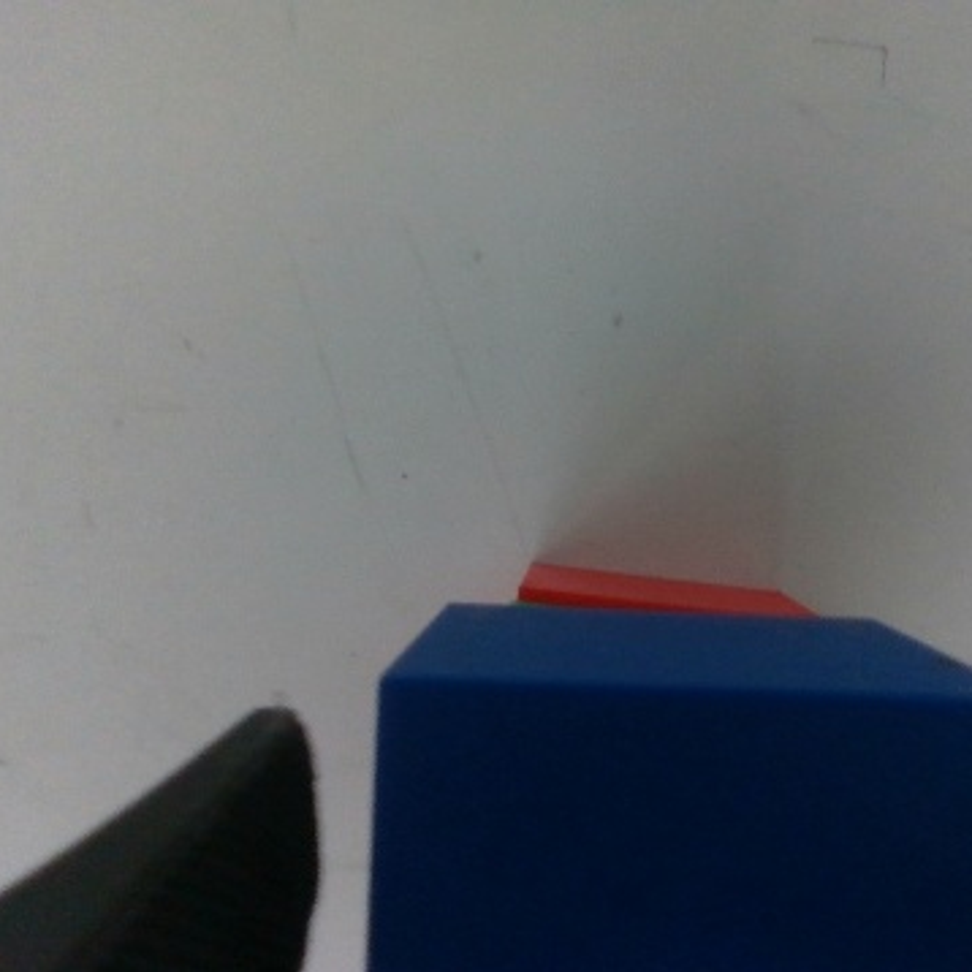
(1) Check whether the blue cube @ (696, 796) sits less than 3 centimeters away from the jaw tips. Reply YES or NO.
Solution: YES
